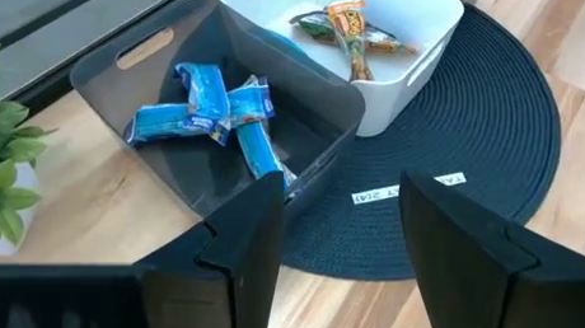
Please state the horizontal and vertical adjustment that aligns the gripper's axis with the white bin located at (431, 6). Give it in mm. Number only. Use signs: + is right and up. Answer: 105, 23
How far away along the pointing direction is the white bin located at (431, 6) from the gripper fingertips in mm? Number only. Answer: 297
